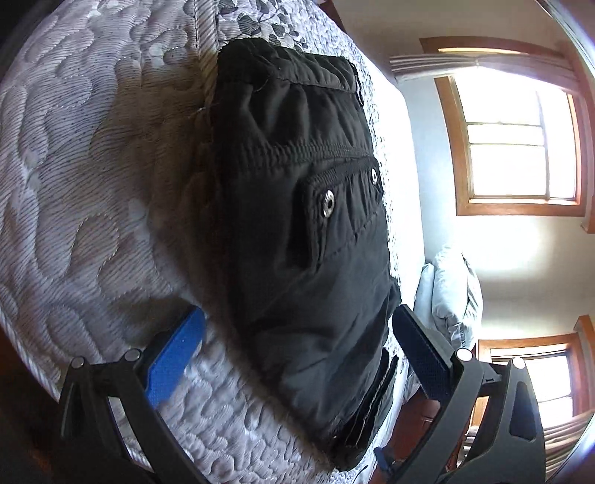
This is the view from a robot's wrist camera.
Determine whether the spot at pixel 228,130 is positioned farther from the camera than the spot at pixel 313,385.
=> Nope
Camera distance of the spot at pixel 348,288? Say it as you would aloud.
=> Fifteen centimetres
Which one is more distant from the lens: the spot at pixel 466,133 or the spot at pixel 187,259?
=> The spot at pixel 466,133
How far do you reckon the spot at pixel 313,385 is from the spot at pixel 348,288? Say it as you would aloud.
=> Ten centimetres
